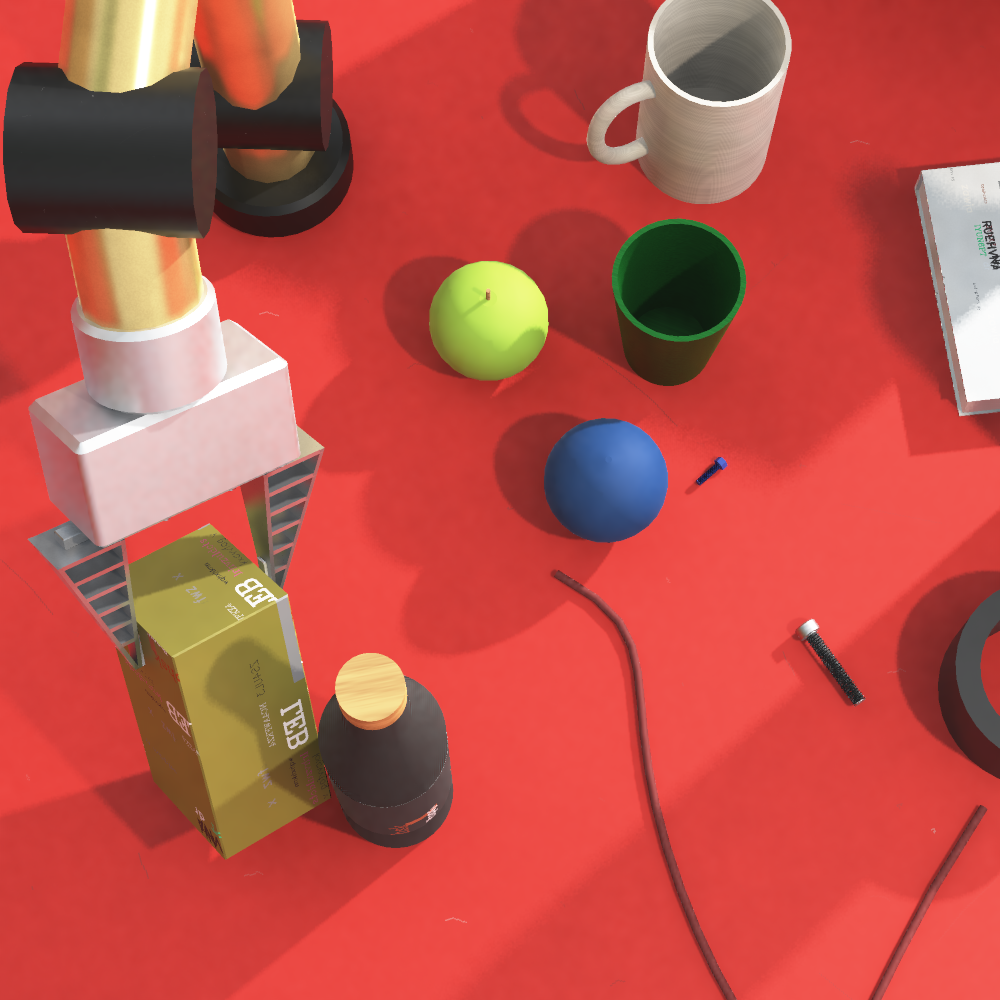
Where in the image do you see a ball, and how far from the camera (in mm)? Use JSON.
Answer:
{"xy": [605, 480], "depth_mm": 1125}

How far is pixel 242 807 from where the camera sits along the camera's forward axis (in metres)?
1.056

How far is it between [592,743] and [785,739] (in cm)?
10.2

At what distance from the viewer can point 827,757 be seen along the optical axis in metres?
1.144

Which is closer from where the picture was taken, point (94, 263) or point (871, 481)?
point (94, 263)

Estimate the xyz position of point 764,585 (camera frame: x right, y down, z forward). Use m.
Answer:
(0.144, 0.046, 1.175)

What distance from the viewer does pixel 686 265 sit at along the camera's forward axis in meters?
1.181

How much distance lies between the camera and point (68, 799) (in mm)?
1138

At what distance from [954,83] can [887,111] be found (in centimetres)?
4.4

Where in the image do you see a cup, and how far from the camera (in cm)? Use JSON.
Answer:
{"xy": [675, 297], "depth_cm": 121.3}

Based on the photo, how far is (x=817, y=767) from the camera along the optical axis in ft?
3.748

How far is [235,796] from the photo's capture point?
104.9cm

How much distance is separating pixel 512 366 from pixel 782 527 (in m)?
0.172

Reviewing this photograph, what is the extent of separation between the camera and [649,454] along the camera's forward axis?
1.137 meters

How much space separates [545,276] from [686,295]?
8.4 centimetres

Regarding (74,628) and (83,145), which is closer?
(83,145)

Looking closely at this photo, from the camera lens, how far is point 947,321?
1216mm

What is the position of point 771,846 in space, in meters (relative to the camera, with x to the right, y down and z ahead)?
(0.142, 0.181, 1.129)

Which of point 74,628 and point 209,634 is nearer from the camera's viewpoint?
point 209,634
